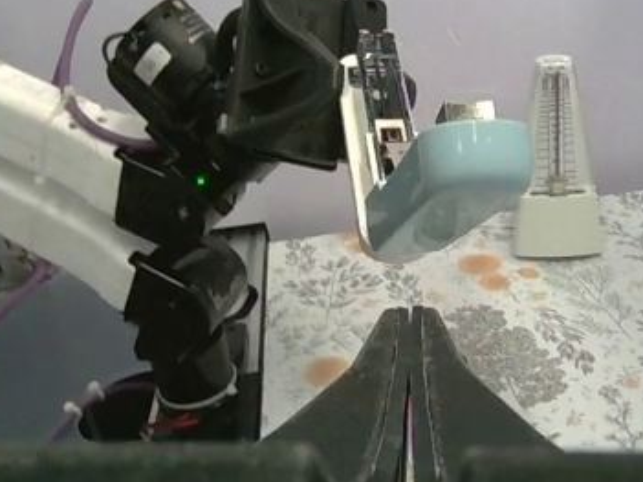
### At what distance from the camera does the point at x=174, y=257 appear?
53.7 cm

### Depth ordering question: the point at x=65, y=160 in front of the point at x=383, y=32 relative to the camera? Reply YES or NO.
NO

### Let me know the depth of the point at x=501, y=222.
83.2 cm

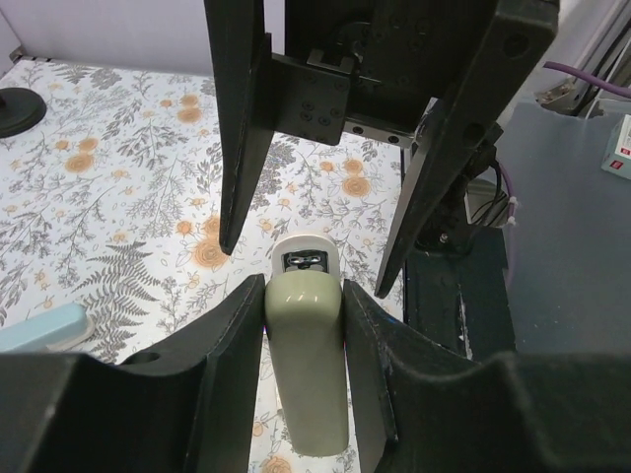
### At what distance from the camera does the point at x=117, y=315 appear?
42.4 cm

### Depth ordering question: the point at x=161, y=17 in front of the point at x=478, y=381 relative to the camera? Reply YES or NO.
NO

### Let me know the depth of the point at x=59, y=333.
37.5 cm

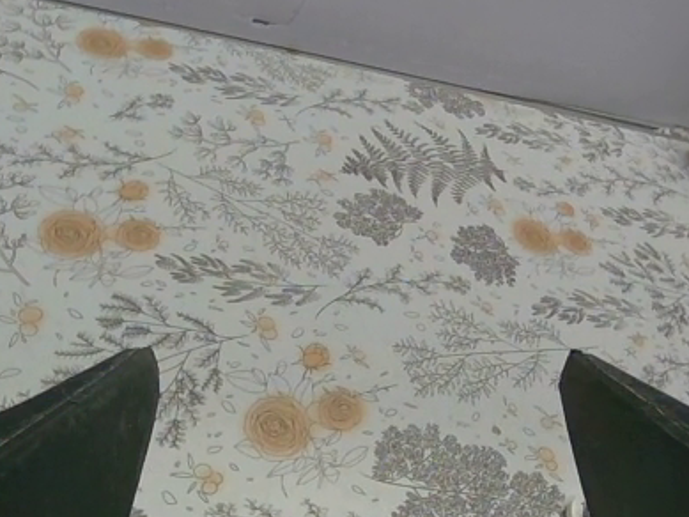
### At what distance from the camera does the point at x=119, y=498 appear?
12.7 cm

### Depth ordering question: the point at x=503, y=494 in front of the point at x=415, y=87 relative to the camera? Reply YES or NO.
YES

### Let me know the depth of the point at x=208, y=491.
37.2 cm

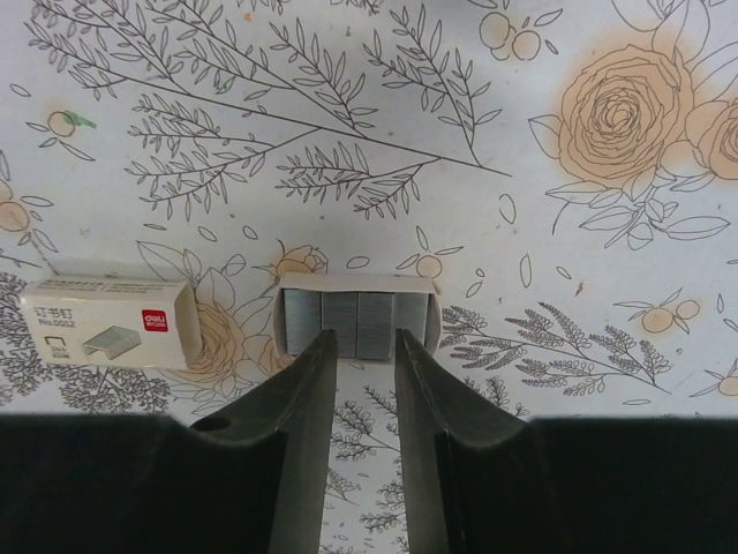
### At what distance from the camera does the point at x=166, y=17 appear?
13.3 cm

### Depth ordering question: the point at x=389, y=391 in front of the point at x=608, y=242 relative to the camera? Reply YES or NO.
NO

### Let me know the depth of the point at x=510, y=419.
7.7 cm

